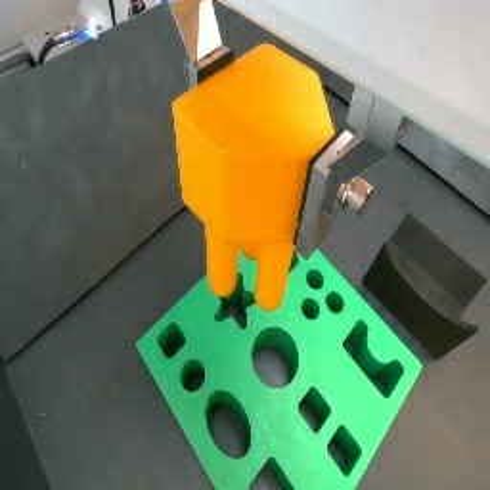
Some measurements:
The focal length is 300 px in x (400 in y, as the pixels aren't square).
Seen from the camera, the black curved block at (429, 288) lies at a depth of forty-three centimetres.
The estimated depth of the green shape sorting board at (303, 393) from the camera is thirty-two centimetres.
